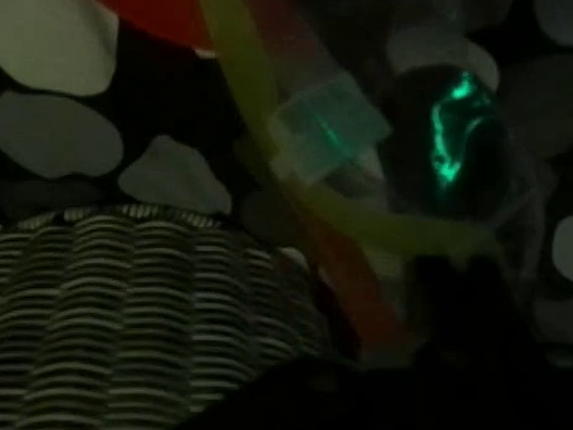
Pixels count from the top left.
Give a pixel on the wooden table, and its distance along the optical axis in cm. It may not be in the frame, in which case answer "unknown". unknown
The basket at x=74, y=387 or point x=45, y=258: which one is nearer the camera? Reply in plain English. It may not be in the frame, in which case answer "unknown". Closer: the basket at x=74, y=387
